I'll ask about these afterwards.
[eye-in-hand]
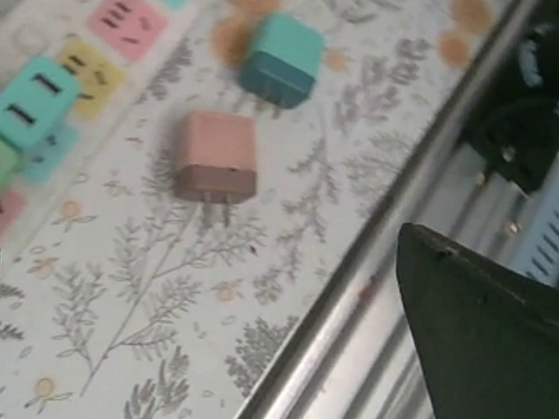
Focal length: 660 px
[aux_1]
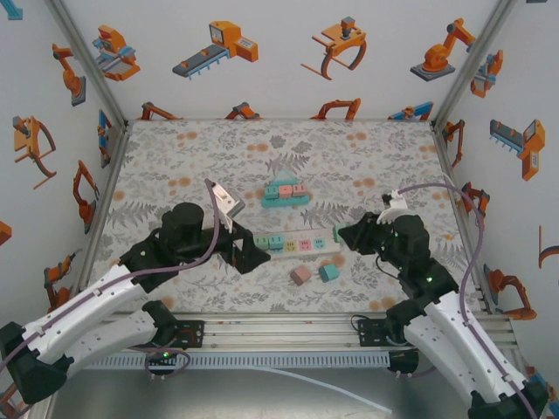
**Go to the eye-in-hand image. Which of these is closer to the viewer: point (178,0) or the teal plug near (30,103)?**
teal plug near (30,103)

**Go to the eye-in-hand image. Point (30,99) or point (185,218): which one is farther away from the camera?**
point (185,218)

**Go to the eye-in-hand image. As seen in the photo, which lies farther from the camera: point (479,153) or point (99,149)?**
point (479,153)

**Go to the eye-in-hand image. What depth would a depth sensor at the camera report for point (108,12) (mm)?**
333

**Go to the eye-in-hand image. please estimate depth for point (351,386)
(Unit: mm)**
396

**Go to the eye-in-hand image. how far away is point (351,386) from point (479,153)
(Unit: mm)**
189

